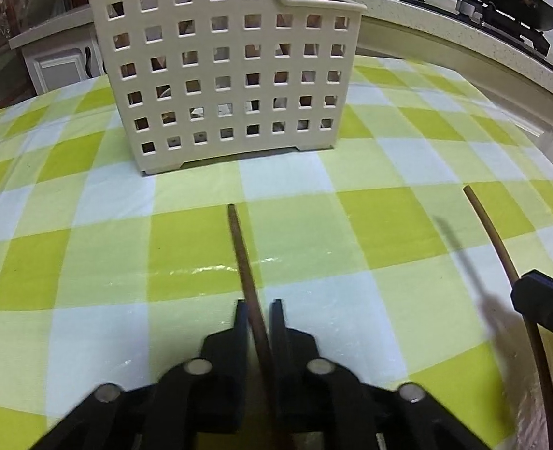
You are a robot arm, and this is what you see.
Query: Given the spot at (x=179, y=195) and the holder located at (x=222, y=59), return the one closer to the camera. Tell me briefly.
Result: The holder located at (x=222, y=59) is closer to the camera.
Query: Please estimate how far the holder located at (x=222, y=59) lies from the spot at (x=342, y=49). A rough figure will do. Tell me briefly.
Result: It comes to 71 mm.
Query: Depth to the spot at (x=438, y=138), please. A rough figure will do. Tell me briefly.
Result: 244 mm or so.
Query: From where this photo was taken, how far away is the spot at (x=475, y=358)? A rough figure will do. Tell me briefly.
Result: 118 mm.
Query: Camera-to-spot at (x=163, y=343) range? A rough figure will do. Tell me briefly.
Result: It's 119 mm away.
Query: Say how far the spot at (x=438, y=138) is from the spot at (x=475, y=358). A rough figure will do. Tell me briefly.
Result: Around 201 mm.
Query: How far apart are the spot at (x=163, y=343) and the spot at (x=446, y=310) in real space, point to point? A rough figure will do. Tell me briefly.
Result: approx 143 mm
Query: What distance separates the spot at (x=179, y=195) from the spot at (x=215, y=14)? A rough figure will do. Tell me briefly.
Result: It's about 109 mm.
